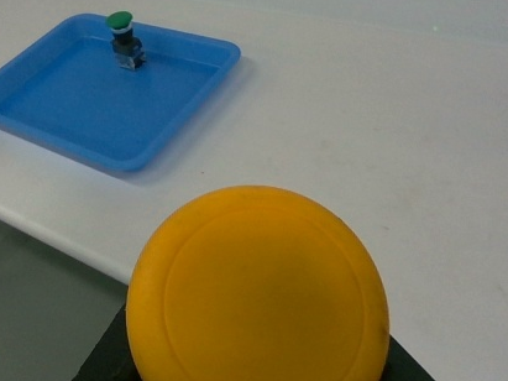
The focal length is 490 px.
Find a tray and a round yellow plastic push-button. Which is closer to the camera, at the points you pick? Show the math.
Tray: pixel (141, 110), depth ≈ 64.6 cm
Round yellow plastic push-button: pixel (256, 306), depth ≈ 7.0 cm
Depths: 7.0 < 64.6
Answer: round yellow plastic push-button
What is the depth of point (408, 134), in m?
0.550
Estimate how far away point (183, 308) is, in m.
0.070
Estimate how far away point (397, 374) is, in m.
0.070
